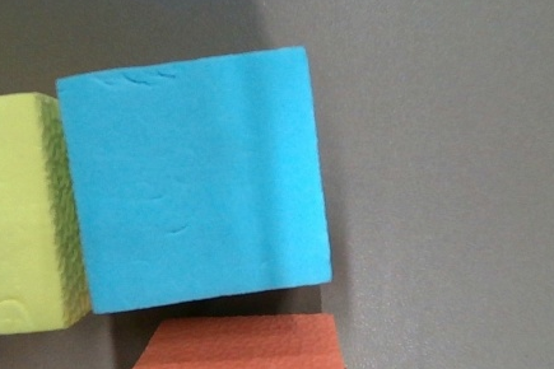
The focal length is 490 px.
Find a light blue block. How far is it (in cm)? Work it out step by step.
Location: (194, 154)
Edge pixels: (75, 196), (317, 162)
Span in pixels = √((317 - 75)² + (196 - 162)²) = 244 px
Real span ≈ 6.0 cm
Depth = focal length · real span / span in pixels = 490 · 6.0 / 244 = 12.0 cm
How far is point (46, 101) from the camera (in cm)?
12.4
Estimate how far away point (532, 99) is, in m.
0.182
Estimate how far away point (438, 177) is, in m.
0.183
